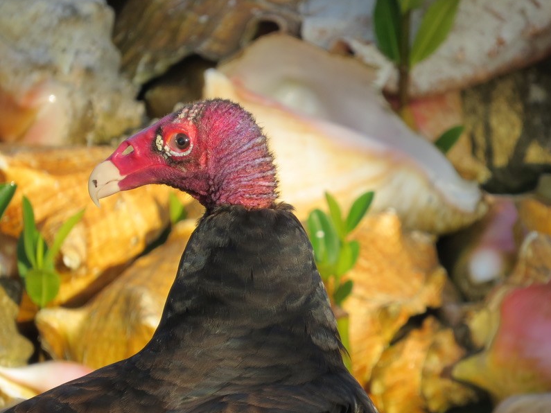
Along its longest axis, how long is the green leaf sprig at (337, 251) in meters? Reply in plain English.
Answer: The length of the green leaf sprig at (337, 251) is about 0.11 m.
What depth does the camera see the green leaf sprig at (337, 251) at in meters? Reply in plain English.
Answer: The distance between the lens and the green leaf sprig at (337, 251) is 0.87 m.
